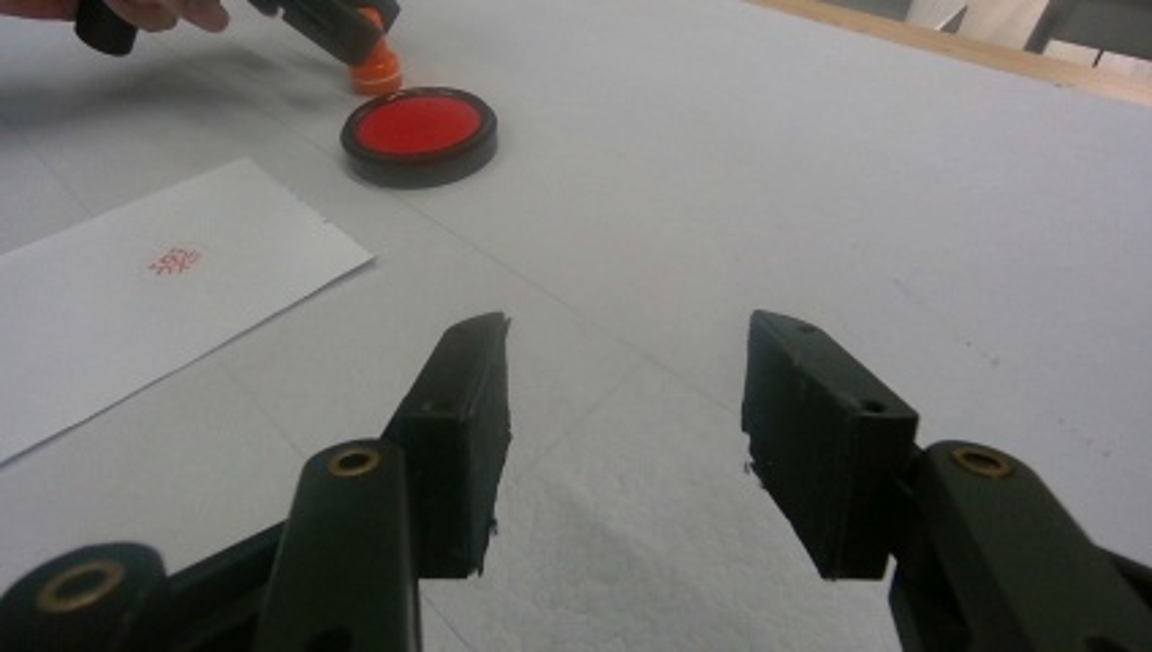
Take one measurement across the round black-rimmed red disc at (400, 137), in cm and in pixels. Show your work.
True size ≈ 6.6 cm
Opposite edges: (343, 137), (495, 137)
Size in the image = 495 − 343 = 152 px
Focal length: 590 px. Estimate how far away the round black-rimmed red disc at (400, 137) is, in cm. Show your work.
Distance from the camera = focal length × true size / size in the image = 590 × 6.6 / 152 = 25.6 cm
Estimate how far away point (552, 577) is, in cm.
13.8
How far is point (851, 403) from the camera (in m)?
0.072
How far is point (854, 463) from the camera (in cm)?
7.1
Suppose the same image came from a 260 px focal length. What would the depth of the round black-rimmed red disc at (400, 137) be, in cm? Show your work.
Distance from the camera = focal length × true size / size in the image = 260 × 6.6 / 152 = 11.3 cm
